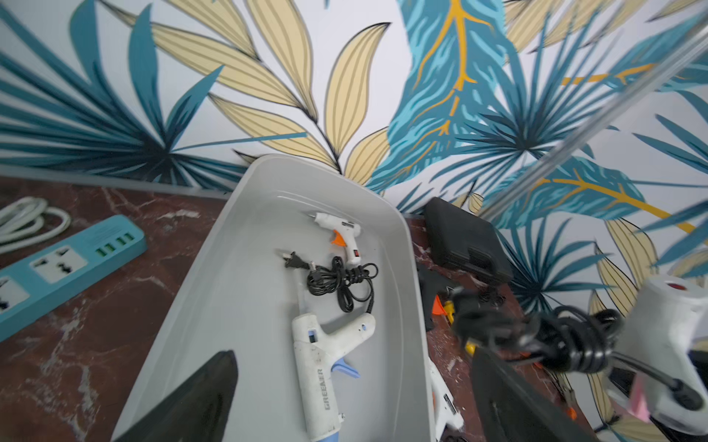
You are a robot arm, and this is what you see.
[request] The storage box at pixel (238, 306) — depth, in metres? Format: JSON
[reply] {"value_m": 0.362}
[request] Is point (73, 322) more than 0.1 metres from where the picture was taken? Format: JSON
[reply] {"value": true}
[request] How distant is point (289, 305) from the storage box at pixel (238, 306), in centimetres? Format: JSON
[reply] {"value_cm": 7.5}
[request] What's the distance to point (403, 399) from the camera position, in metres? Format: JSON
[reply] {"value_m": 0.356}
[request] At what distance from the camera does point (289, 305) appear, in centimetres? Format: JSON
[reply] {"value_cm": 39.8}
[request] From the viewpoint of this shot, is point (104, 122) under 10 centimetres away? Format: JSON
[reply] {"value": false}
